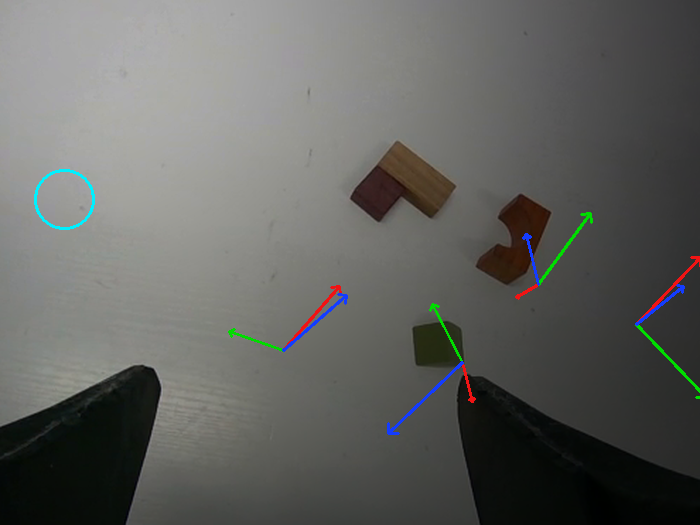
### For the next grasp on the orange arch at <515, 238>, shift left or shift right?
right

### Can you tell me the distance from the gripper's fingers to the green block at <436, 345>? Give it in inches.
10.4 inches

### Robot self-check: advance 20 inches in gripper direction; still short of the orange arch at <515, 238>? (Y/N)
N

